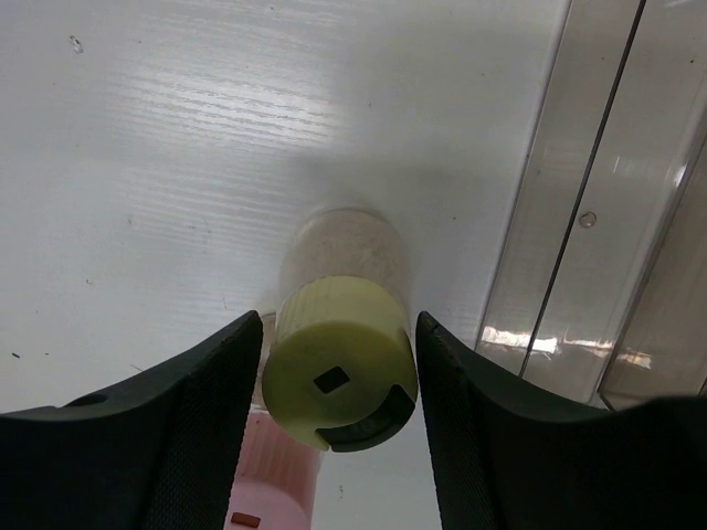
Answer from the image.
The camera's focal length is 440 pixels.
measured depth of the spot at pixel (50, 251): 22.4 centimetres
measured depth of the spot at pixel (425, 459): 27.1 centimetres
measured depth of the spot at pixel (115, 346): 24.4 centimetres
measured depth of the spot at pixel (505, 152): 20.5 centimetres
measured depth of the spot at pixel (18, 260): 22.6 centimetres
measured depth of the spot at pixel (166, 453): 7.8 centimetres
